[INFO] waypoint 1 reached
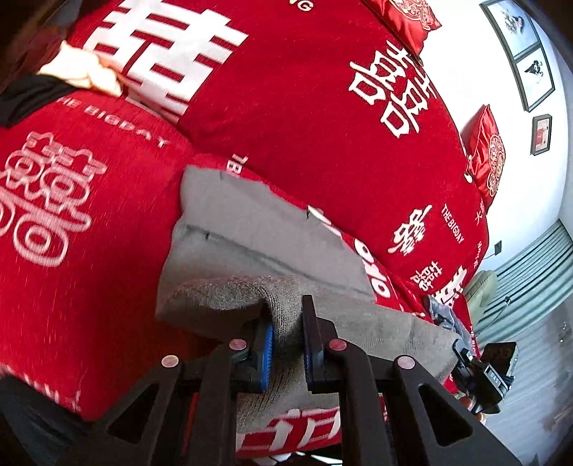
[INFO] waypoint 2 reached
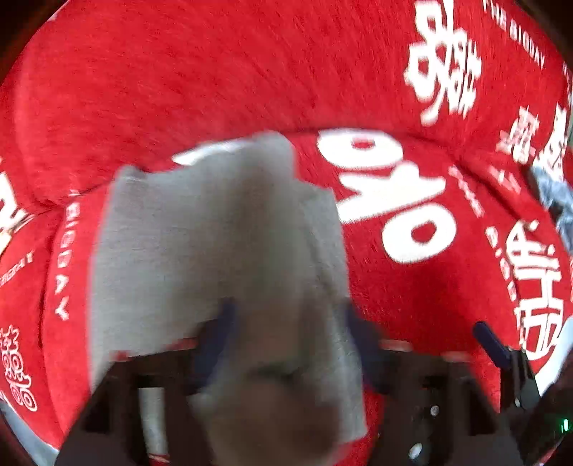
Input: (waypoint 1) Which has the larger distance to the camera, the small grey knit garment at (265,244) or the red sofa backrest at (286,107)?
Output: The red sofa backrest
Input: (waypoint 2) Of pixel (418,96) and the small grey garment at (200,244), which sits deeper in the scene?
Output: Pixel (418,96)
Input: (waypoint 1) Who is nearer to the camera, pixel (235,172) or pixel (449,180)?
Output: Pixel (235,172)
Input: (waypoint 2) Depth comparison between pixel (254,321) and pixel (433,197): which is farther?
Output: Pixel (433,197)
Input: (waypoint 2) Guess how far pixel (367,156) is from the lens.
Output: Roughly 24.7 centimeters
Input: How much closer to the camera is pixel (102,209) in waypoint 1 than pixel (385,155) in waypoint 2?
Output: 6.6 centimeters
